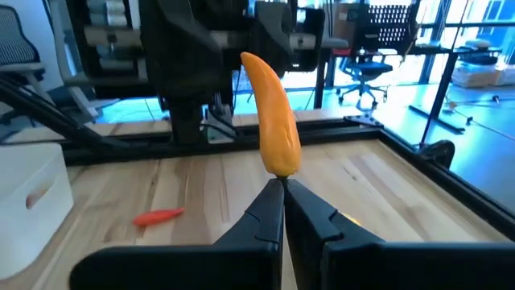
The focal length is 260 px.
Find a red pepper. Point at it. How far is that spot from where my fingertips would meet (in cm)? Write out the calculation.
Where the fingertips would meet: at (287, 189), depth ≈ 10.9 cm
Red pepper: at (159, 216), depth ≈ 31.5 cm
Forward = object depth − fingertip depth = 31.5 − 10.9 = 20.6 cm
Right of the fingertips ≈ -13.4 cm
Down from the fingertips ≈ 6.8 cm
Total distance = √(forward² + right² + down²) = √(20.6² + (-13.4)² + 6.8²) = 25.5 cm
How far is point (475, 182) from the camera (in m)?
1.911
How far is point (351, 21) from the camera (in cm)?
199.0
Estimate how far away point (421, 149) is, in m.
0.429
